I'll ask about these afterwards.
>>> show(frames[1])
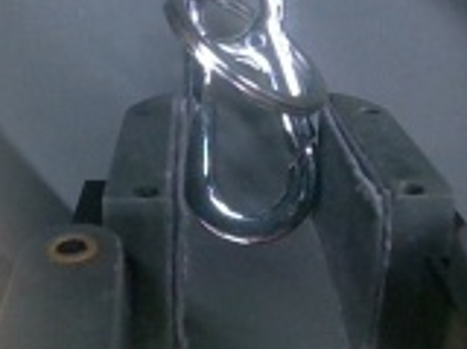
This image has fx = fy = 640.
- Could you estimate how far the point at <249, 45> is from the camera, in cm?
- In camera coordinates, the point at <249, 45> has a depth of 10.6 cm.
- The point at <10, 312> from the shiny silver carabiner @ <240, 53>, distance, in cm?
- A string stretched from the point at <10, 312> to the shiny silver carabiner @ <240, 53> would measure 6.0 cm.
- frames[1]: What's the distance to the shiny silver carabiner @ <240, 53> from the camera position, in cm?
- Looking through the camera, the shiny silver carabiner @ <240, 53> is about 10.6 cm away.
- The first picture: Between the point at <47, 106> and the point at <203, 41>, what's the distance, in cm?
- The 3D distance between the point at <47, 106> and the point at <203, 41> comes to 4.7 cm.
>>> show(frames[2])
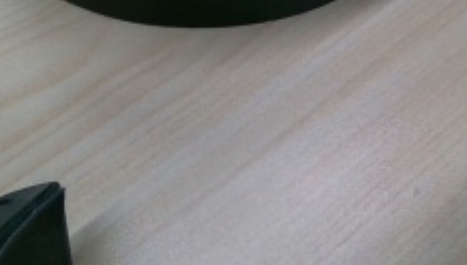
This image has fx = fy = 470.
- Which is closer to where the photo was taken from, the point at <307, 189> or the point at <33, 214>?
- Comparing how far the point at <307, 189> and the point at <33, 214> are from the camera, the nearer is the point at <33, 214>.
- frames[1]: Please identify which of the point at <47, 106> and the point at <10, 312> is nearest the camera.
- Between the point at <47, 106> and the point at <10, 312>, the one more in the foreground is the point at <10, 312>.
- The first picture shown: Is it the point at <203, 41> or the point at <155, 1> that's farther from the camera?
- Of the two, the point at <203, 41> and the point at <155, 1>, the farther is the point at <155, 1>.
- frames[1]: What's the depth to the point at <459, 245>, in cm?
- In camera coordinates, the point at <459, 245> has a depth of 7.3 cm.
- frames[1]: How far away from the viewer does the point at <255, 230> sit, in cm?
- The point at <255, 230> has a depth from the camera of 10.7 cm.
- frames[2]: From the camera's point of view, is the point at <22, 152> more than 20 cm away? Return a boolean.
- false
